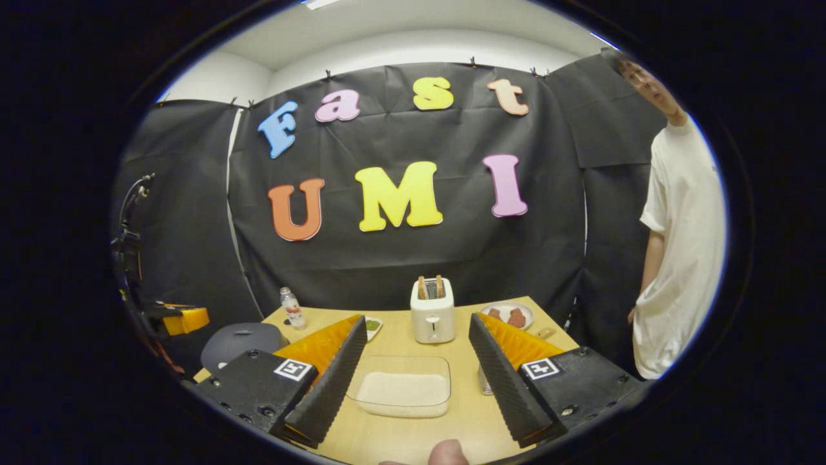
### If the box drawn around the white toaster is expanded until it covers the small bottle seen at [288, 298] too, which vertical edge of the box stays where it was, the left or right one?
right

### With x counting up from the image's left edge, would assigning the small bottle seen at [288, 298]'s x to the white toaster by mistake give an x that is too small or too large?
too small

